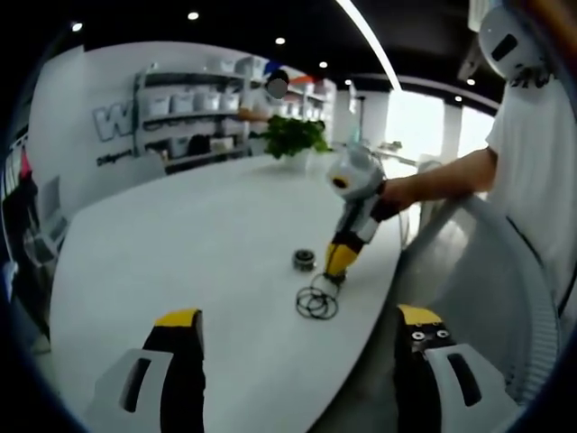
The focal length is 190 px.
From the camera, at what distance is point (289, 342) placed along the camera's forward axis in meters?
0.201

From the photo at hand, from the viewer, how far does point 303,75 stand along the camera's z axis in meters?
3.408

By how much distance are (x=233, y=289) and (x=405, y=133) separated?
5376mm

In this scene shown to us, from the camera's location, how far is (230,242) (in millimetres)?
387

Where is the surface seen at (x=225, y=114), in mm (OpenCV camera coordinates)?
(-923, -1449, 2187)

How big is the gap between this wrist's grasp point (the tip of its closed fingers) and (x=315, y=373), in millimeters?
120

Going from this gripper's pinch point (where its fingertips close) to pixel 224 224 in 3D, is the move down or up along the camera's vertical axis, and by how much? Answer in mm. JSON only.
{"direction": "up", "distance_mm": 52}

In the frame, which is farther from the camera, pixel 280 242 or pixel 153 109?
pixel 153 109

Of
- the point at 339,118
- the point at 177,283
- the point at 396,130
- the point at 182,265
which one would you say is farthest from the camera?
the point at 339,118

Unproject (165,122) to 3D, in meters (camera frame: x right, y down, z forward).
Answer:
(-1.660, -1.280, 1.821)

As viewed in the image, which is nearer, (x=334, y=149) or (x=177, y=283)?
(x=177, y=283)

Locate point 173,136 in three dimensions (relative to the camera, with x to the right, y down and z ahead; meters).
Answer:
(-1.660, -1.167, 2.077)

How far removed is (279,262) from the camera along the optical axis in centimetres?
34.0

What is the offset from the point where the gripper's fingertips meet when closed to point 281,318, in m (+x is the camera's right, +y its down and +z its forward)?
(-0.020, 0.071, 0.117)

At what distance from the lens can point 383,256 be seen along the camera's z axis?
1.184 ft

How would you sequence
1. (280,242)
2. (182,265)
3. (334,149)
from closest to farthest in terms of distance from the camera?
1. (182,265)
2. (280,242)
3. (334,149)

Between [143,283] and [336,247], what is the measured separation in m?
0.338

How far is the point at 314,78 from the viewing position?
363.7 centimetres

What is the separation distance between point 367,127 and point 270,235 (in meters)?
5.326

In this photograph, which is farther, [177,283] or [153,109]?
[153,109]

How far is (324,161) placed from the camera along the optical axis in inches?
51.54

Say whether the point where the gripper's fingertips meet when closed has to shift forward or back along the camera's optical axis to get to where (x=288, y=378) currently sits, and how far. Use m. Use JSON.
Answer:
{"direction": "forward", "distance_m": 0.041}

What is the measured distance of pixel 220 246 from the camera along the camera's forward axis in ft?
1.217

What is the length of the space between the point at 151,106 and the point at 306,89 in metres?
2.860

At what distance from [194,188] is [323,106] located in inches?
173.80

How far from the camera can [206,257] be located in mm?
335

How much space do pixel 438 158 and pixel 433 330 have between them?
17.777ft
